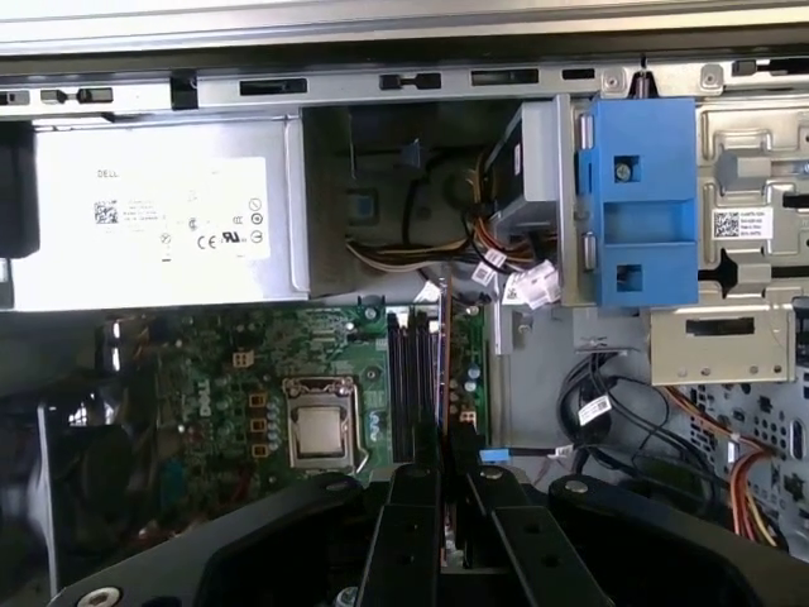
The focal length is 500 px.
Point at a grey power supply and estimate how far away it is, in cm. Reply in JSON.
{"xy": [164, 228], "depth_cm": 21.2}
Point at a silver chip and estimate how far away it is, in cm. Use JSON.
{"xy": [319, 434], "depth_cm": 35.6}
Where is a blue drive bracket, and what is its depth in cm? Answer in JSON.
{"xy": [638, 202], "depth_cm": 20.0}
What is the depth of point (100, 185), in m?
0.211
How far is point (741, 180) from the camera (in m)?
0.200
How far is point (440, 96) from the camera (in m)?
0.199
